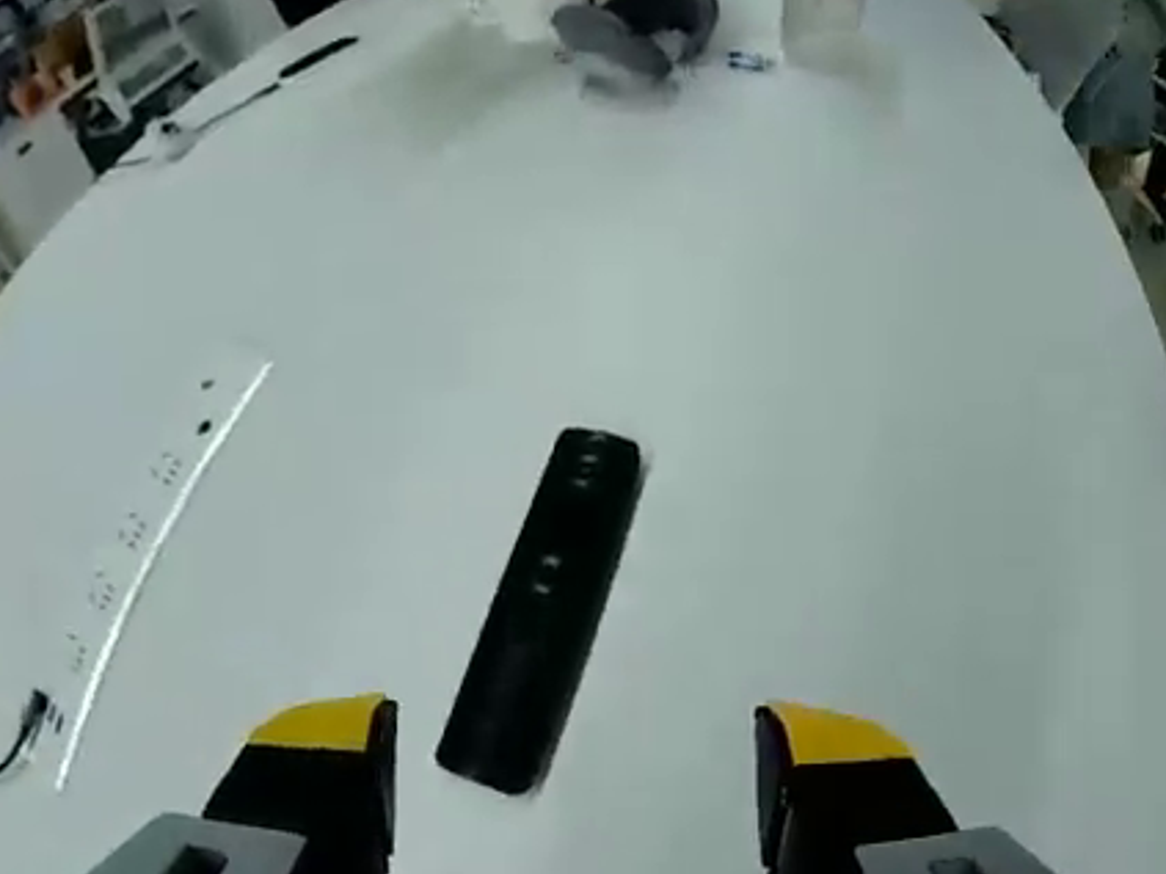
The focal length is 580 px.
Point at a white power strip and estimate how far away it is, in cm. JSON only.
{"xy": [213, 395], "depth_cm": 30.1}
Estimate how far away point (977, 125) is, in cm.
41.0
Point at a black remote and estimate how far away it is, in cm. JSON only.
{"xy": [514, 698], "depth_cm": 19.3}
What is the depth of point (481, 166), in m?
0.396
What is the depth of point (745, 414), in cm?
26.3
